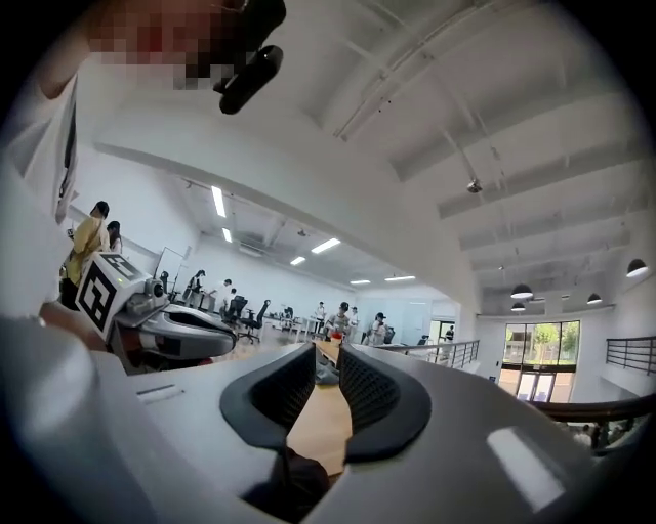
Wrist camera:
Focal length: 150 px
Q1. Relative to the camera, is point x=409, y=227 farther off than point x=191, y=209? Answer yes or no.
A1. no

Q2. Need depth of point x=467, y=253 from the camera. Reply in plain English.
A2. Point x=467, y=253 sits about 12.4 feet away.

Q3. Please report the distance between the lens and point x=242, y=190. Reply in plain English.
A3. Approximately 3.9 feet.

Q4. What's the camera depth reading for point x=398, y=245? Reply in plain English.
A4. Point x=398, y=245 sits about 6.9 feet away.

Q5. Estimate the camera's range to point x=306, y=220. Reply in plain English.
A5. Roughly 5.0 feet from the viewpoint.

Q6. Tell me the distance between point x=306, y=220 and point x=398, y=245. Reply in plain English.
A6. Looks like 4.5 feet.

